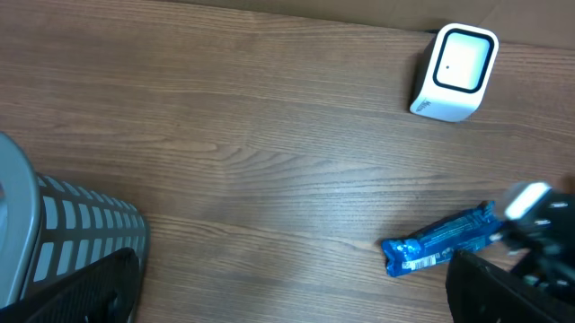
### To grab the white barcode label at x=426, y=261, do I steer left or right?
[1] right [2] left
1

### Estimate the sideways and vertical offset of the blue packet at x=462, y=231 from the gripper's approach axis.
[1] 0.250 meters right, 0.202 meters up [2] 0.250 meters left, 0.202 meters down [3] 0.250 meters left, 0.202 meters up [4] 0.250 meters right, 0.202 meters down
4

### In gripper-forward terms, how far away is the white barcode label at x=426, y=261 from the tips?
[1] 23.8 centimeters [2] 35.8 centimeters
1

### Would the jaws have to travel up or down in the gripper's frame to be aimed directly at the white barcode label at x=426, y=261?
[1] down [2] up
1

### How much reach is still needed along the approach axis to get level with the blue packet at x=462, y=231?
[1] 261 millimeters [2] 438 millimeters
1

